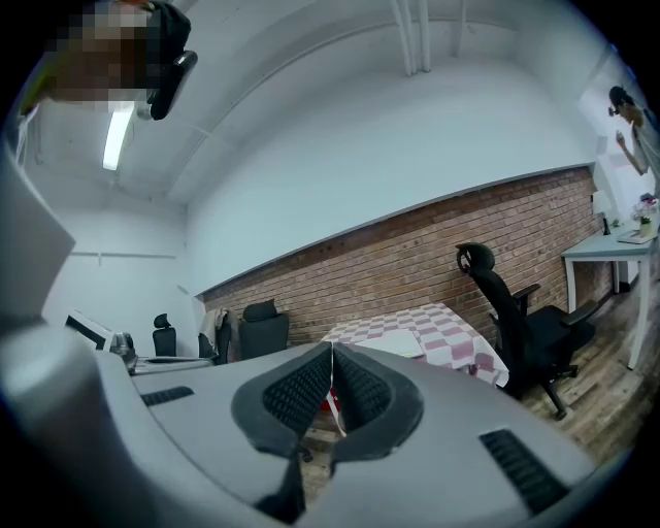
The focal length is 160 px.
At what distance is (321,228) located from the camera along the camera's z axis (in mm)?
1163

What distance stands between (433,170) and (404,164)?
20.4 centimetres

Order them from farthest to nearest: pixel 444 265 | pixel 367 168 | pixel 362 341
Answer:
pixel 367 168 > pixel 444 265 > pixel 362 341

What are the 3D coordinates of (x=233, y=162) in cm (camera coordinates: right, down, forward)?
(-130.5, -136.7, 167.3)

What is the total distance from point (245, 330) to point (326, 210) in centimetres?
122.8

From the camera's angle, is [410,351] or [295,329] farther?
[295,329]

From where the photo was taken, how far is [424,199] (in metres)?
0.889

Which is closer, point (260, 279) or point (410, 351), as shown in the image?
point (410, 351)

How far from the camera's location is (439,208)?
95.6cm

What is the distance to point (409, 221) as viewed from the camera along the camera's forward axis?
104.1cm

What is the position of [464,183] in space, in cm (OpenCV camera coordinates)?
(88.5, -54.0, 77.8)

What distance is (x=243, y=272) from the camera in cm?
151.7

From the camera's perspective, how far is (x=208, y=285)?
5.950 feet

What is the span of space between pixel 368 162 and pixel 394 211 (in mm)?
438

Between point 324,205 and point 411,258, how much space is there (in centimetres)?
75.8

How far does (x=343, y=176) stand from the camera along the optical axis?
1098mm

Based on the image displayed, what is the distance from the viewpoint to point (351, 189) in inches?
42.39

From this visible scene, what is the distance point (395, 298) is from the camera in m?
1.075

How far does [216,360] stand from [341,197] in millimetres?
1944

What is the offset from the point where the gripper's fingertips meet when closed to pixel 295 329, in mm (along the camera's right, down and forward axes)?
(-331, 567, 1294)

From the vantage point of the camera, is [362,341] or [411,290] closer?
[362,341]

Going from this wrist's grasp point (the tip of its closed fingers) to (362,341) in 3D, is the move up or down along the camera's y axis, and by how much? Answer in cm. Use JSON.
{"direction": "down", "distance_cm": 34.3}

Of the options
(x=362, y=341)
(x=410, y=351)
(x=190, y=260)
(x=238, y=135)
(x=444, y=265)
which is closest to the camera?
(x=410, y=351)

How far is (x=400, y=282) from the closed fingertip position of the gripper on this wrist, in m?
1.086

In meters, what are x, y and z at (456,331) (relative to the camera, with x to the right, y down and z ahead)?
(0.515, 0.277, 0.511)

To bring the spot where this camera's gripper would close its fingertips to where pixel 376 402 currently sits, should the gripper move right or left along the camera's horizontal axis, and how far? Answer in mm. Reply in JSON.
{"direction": "right", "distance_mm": 29}

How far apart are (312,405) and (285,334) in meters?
1.192
